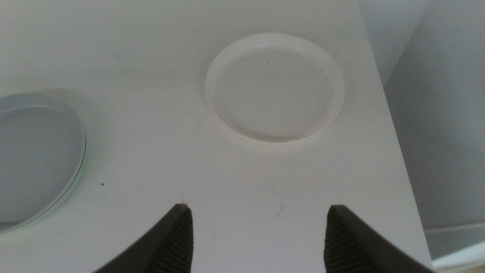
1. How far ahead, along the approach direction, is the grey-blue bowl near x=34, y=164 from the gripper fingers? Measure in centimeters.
Roughly 28.6 cm
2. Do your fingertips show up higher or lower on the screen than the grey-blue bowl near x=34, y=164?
Lower
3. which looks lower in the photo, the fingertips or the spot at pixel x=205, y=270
The spot at pixel x=205, y=270
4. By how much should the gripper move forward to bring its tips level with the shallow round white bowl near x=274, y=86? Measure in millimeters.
Roughly 371 mm
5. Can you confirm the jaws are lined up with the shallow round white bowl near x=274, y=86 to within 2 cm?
No
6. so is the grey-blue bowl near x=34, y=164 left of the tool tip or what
Yes
